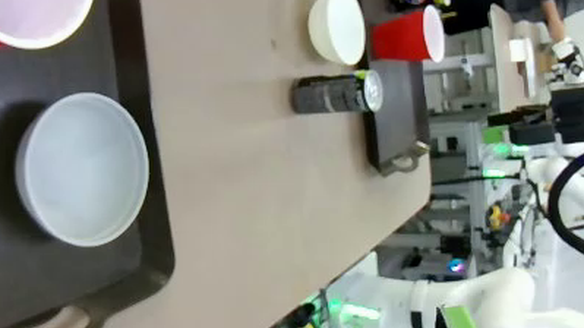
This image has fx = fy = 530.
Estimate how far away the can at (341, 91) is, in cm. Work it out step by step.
Actual size ≈ 11.6 cm
Opposite edges: (291, 93), (380, 91)
Size in the image = sqrt((380 - 291)^2 + (93 - 91)^2) = 89 px
Distance from the camera = focal length * actual size / size in the image = 530 * 11.6 / 89 = 69.1 cm
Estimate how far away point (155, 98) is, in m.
0.508
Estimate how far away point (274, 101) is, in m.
0.677
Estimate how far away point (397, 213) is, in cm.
101.4
